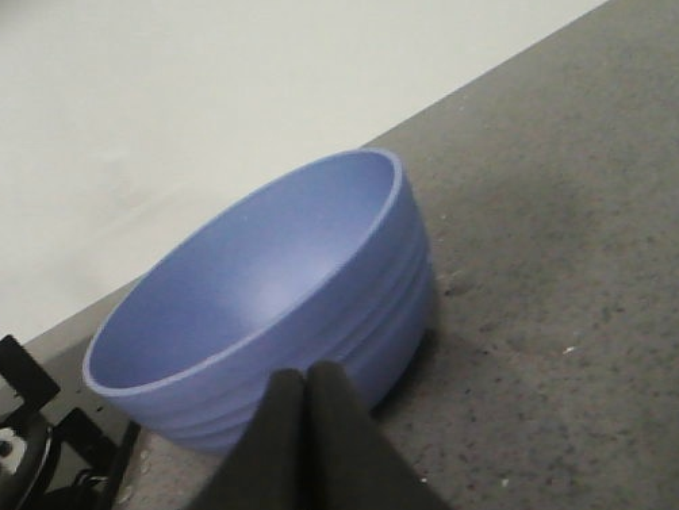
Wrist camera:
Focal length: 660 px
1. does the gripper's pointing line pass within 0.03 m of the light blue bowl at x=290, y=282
No
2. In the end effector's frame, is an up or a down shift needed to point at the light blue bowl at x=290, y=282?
down
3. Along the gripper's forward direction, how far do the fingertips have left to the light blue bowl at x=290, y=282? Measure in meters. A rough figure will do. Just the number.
0.21
